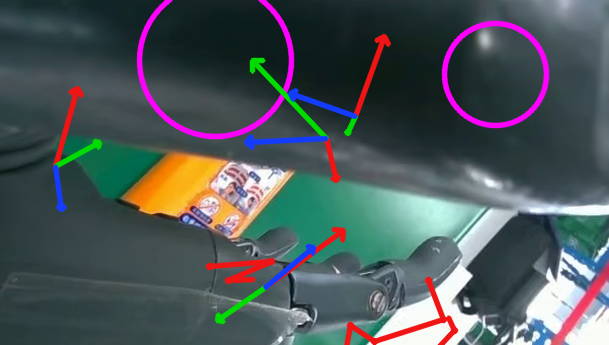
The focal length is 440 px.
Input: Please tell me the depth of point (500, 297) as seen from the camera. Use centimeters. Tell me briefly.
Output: It's roughly 100.6 centimetres from the lens.
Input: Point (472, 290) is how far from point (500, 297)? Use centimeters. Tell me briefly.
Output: Just about 6.7 centimetres.
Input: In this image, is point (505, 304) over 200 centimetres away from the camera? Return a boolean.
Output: False
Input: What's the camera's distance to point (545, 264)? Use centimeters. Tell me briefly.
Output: Depth: 101.6 centimetres.
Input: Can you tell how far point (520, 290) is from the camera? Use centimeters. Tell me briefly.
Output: Roughly 100.1 centimetres.
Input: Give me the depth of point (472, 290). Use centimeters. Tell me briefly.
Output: Point (472, 290) sits about 104.2 centimetres away.
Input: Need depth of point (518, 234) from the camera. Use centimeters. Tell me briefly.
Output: It's 101.9 centimetres away.
